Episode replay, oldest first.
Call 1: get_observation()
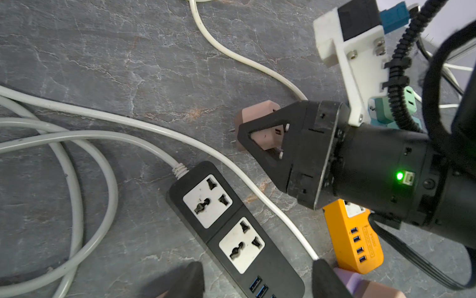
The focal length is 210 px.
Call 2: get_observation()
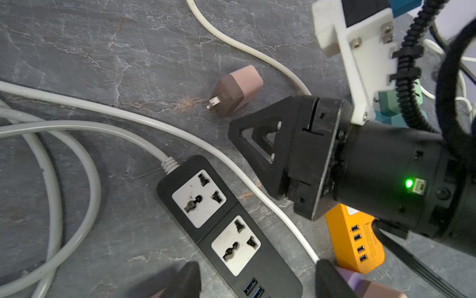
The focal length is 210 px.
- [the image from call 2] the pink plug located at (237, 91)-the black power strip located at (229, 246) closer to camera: black power strip
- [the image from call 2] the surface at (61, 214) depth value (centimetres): 17.0
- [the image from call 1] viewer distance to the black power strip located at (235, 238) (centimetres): 19.5
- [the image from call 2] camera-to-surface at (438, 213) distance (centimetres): 9.7
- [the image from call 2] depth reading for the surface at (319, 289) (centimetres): 8.6
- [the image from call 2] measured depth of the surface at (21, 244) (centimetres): 16.1
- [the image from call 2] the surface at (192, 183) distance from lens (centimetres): 18.2
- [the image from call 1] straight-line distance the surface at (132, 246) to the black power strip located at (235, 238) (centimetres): 9.0
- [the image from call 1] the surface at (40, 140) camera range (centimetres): 17.7
